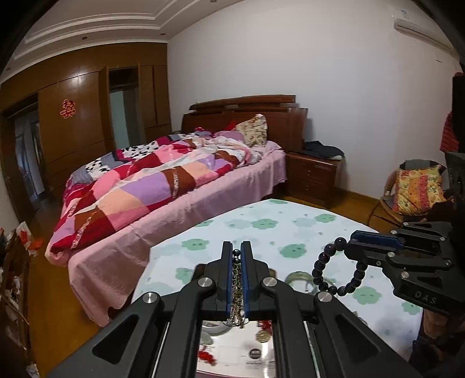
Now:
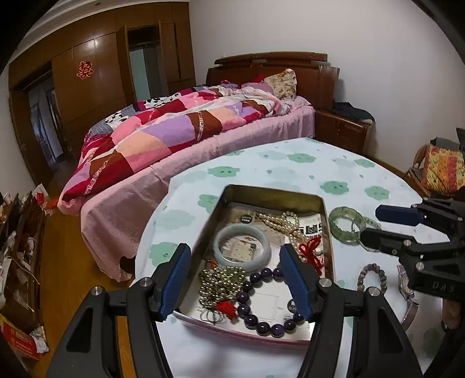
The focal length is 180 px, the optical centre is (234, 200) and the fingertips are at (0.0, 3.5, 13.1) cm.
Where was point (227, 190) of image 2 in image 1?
[198, 268]
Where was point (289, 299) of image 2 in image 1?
[250, 349]
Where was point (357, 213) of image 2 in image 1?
[309, 276]
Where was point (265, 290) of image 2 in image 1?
[231, 344]
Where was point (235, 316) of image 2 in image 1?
[212, 361]
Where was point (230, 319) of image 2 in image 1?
[209, 363]
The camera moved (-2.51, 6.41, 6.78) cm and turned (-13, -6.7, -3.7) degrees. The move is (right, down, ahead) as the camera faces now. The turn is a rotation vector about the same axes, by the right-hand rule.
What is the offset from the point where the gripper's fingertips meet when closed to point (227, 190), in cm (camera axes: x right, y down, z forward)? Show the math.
Same point in image 1: (198, 268)
Lens distortion: too large to triangulate
Depth by eye ≈ 27.1 cm
Right of the camera = (x - centre x) * depth / focal length = (227 - 234) * 27.1 / 180 = -1.1 cm
Down from the camera = (y - centre y) * depth / focal length = (190 - 200) * 27.1 / 180 = -1.5 cm
From the fingertips = (right, down, depth) - fingertips = (-1.1, -1.5, 27.1) - (0.0, 3.5, 13.1) = (-1.1, -5.0, 14.0) cm
Would the fingertips close on that exact spot? no
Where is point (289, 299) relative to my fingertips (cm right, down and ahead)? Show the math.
Same point in image 1: (250, 349)
Lens distortion: too large to triangulate
Depth by eye ≈ 16.9 cm
Right of the camera ≈ 6.0 cm
Down from the camera ≈ 10.9 cm
From the fingertips = (right, down, depth) - fingertips = (6.0, 10.9, 16.9) - (0.0, 3.5, 13.1) = (6.0, 7.4, 3.8) cm
Would the fingertips close on that exact spot? no
